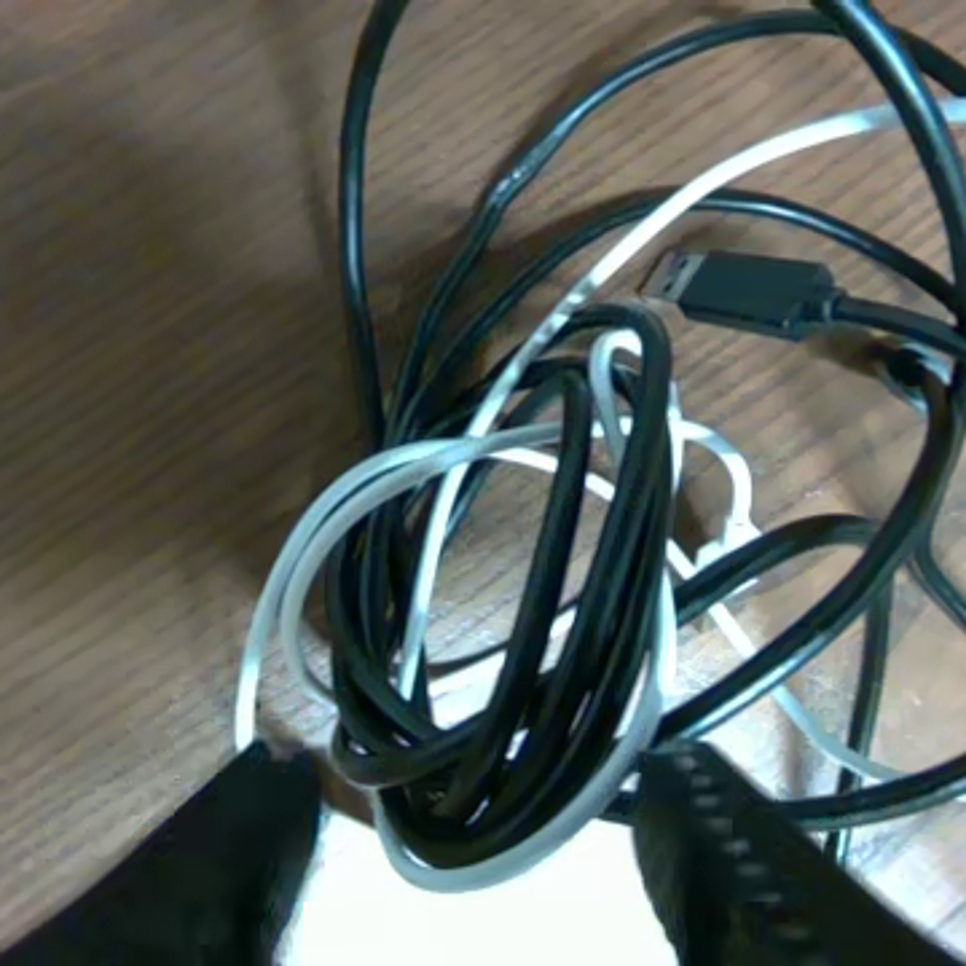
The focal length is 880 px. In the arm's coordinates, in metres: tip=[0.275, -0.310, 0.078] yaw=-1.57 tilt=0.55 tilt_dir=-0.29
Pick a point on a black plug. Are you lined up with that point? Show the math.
Black plug: at (744, 283)
Going straight down, the gripper lands at: (453, 759)
Gap right in the picture ~ 0.066 m
Gap up in the picture ~ 0.081 m
Picture right, in the arm's axes = (cos(yaw), sin(yaw)) = (cos(-1.57), sin(-1.57)) = (0.001, -1.000)
Picture up, in the arm's axes = (-sin(yaw), cos(yaw)) = (1.000, 0.001)
Move = gap right * picture right + gap up * picture up = 0.066 * (0.001, -1.000) + 0.081 * (1.000, 0.001) = (0.081, -0.066) m
Target = tip + move = (0.275, -0.310) + (0.081, -0.066) = (0.356, -0.376) m
Distance to move = sqrt(0.081**2 + (-0.066)**2) = 0.104 m
Lined up (within 0.02 m)? 0.104 >= 0.02, so no
